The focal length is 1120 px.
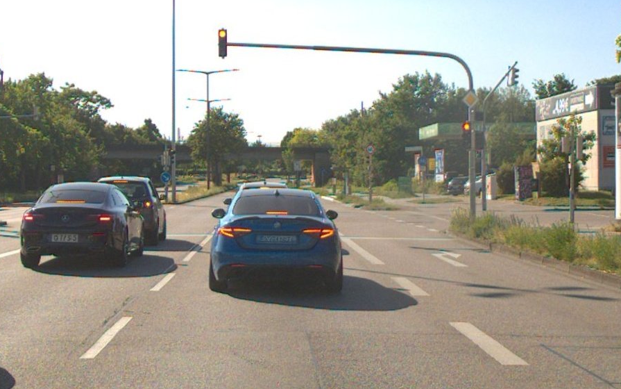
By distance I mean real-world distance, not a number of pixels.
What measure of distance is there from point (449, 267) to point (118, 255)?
6216 mm

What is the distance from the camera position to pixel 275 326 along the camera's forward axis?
1218 cm

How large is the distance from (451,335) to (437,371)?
7.33ft

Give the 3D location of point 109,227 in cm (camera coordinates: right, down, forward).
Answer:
(-344, 54, 1918)

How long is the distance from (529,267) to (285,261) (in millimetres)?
7603

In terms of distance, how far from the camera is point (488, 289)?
1677cm

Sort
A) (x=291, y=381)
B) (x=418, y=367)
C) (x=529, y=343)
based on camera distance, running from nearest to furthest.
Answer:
(x=291, y=381)
(x=418, y=367)
(x=529, y=343)

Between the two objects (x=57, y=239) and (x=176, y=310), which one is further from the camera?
(x=57, y=239)

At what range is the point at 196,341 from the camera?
10943 millimetres

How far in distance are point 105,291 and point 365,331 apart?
513 cm

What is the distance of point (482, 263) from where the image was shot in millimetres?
22191

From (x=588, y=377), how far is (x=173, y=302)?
21.2 feet

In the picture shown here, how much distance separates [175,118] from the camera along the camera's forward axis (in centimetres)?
7196

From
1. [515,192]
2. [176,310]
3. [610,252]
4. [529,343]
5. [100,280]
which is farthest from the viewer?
[515,192]

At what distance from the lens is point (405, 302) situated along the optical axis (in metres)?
14.7

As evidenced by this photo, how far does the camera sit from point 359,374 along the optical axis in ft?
29.7

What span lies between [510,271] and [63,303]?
9.10 metres

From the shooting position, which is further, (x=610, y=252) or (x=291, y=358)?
(x=610, y=252)

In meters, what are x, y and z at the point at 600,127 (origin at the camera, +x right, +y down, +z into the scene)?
(17.16, -3.77, 66.51)

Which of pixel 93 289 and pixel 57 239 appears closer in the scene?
pixel 93 289

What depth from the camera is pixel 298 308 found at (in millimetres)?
13875

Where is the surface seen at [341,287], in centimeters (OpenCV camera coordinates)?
(44, 126, 1604)

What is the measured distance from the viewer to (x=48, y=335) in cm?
1106
